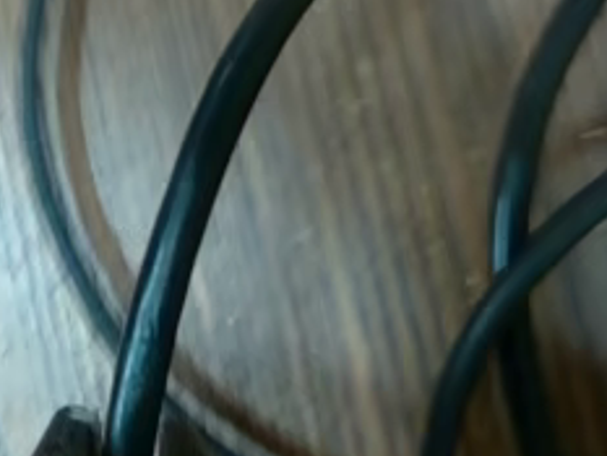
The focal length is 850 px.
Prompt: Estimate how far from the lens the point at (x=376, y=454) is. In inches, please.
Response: approximately 5.4 in

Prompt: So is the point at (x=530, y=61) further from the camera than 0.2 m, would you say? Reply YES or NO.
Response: NO

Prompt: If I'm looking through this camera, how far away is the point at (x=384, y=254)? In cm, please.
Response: approximately 13.5 cm

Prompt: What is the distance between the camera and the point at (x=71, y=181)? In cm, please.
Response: approximately 14.6 cm

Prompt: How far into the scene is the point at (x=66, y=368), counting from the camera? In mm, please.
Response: approximately 148 mm

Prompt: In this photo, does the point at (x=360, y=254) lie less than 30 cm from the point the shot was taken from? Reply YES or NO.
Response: YES

